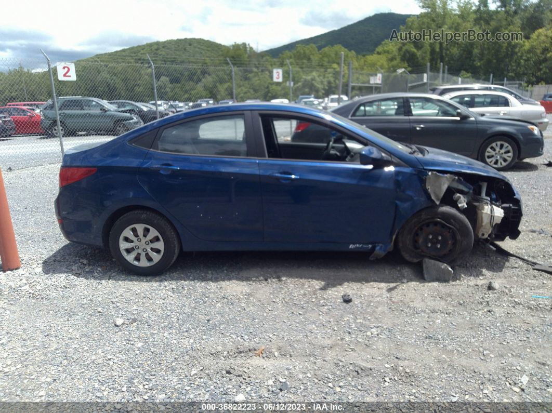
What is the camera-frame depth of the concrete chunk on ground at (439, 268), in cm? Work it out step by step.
Edges: (422, 269), (453, 270)
Actual size parallel to the image plane ≈ 29.7 cm
Size in pixels = √((453 − 422)² + (270 − 269)²) = 31 px
Focal length ≈ 470 px
Depth = focal length × actual size / size in pixels = 470 × 29.7 / 31 = 450.3 cm
